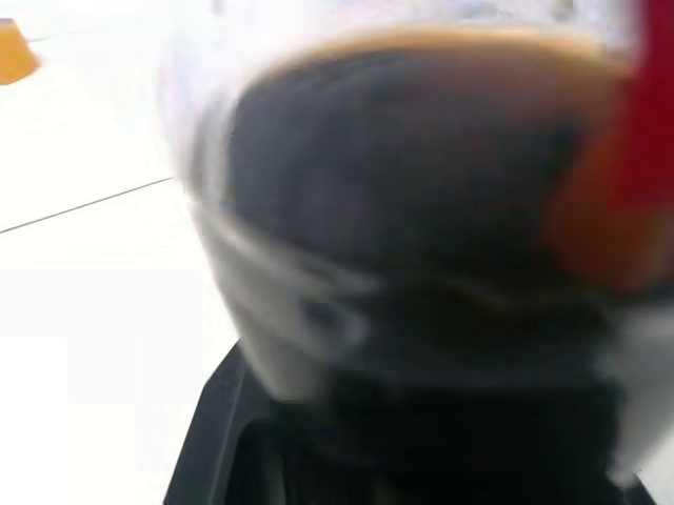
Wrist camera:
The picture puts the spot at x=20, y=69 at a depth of 385mm.
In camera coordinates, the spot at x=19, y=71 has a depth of 384mm.
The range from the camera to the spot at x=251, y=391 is 71mm.
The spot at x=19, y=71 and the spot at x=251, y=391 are 465mm apart.
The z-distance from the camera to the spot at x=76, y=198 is 229mm.
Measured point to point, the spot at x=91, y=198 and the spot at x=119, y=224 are 35mm apart.
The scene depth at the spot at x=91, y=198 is 228mm.
